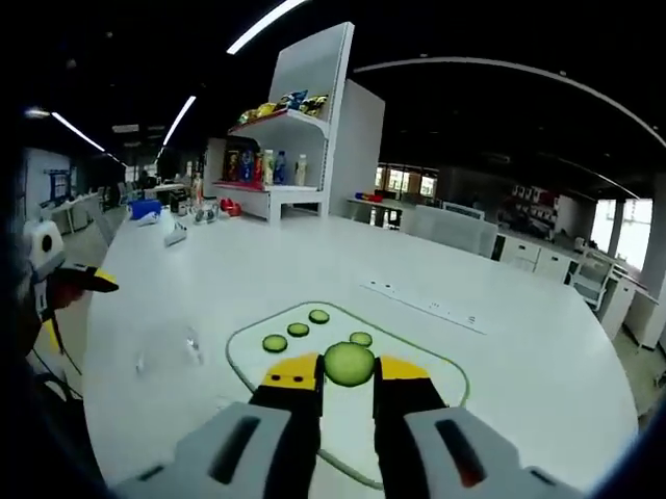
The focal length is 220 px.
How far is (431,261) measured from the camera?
0.69 m

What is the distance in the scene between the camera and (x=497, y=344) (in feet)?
0.95

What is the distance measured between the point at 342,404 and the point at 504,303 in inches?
18.61

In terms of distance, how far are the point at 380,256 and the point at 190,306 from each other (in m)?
0.54

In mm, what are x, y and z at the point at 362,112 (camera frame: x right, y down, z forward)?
(259, -2077, 2836)

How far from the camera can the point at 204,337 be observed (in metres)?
0.25

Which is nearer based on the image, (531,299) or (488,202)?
(531,299)

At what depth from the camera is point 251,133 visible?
3.932 feet

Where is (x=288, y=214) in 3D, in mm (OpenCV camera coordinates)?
(-320, -202, 1201)

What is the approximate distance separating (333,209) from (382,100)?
7.554 feet

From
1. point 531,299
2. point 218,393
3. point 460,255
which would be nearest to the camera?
point 218,393

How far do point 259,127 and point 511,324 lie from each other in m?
1.42

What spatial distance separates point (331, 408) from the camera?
0.598 feet

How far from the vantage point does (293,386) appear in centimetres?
7.5

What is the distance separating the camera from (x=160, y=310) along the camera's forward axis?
0.883 ft

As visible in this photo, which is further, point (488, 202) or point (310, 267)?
point (488, 202)

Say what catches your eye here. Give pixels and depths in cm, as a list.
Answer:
- board (437, 364): 25.2 cm

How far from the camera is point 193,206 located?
103.6cm
